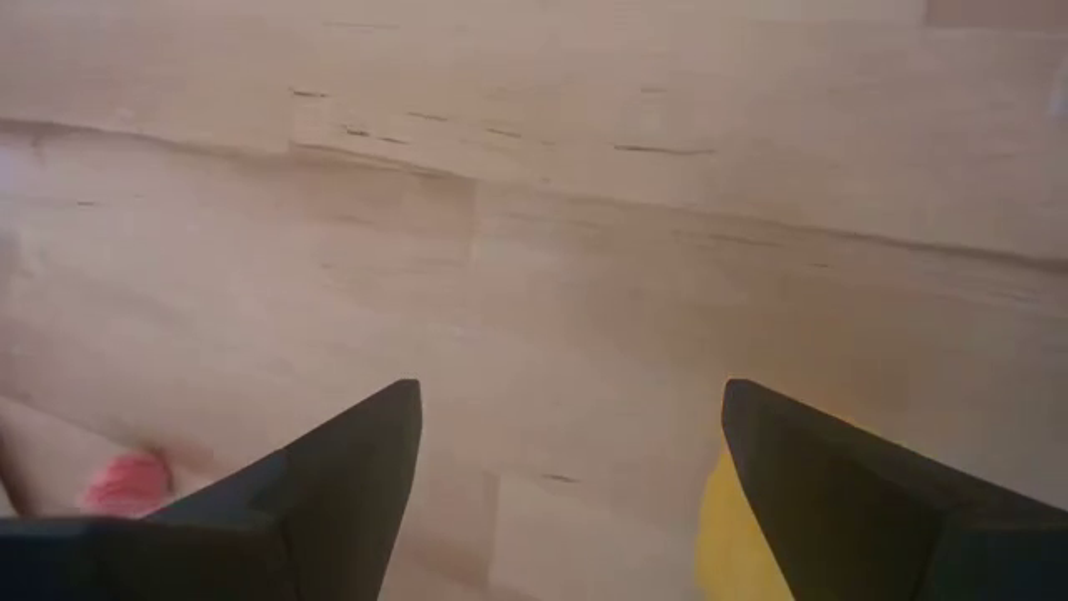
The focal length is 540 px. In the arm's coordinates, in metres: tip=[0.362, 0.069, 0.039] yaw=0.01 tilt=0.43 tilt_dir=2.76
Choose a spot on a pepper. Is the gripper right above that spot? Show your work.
Pepper: at (730, 530)
Spot straight below the gripper: (635, 336)
Gap right in the image ≈ 0.030 m
Gap up in the image ≈ -0.052 m
Image right, in the arm's axes = (cos(yaw), sin(yaw)) = (cos(0.01), sin(0.01)) = (1.000, 0.010)
Image up, in the arm's axes = (-sin(yaw), cos(yaw)) = (-0.010, 1.000)
Move = gap right · image right + gap up · image up = 0.030 · (1.000, 0.010) + (-0.052) · (-0.010, 1.000) = (0.031, -0.052) m
New position = tip + move = (0.362, 0.069) + (0.031, -0.052) = (0.393, 0.017) m
Length of the move = √(0.031² + (-0.052)²) = 0.061 m
Lined up (within 0.02 m)? 0.061 ≥ 0.02, so no
